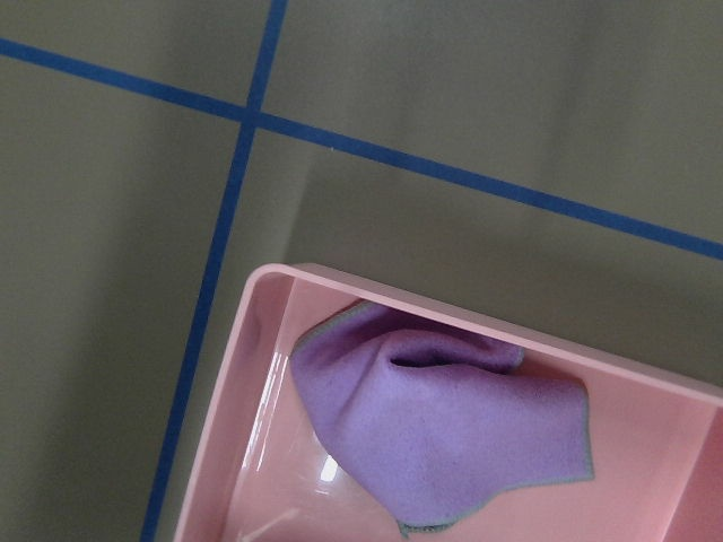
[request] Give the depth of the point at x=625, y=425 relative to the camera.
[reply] Depth: 35.3 cm.
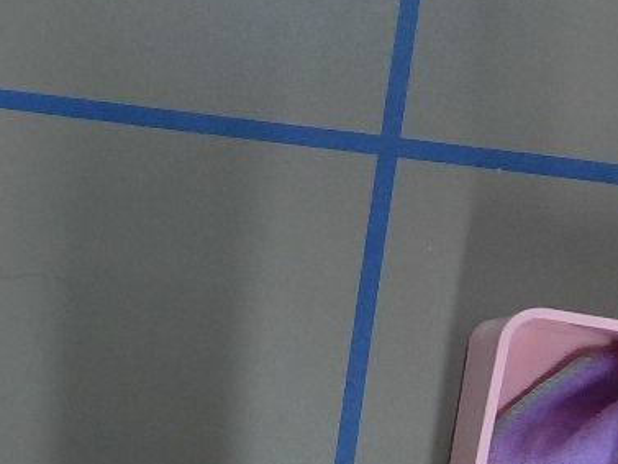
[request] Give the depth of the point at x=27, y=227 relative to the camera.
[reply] Depth: 39.3 cm.
